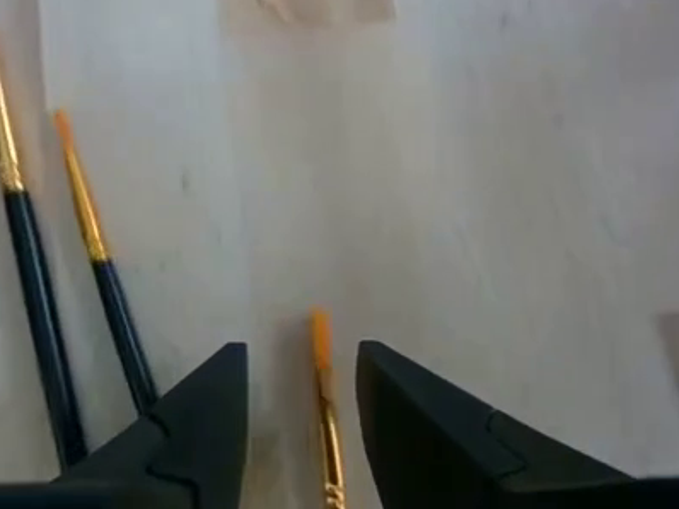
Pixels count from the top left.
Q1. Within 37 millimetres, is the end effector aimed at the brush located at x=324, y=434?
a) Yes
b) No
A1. a)

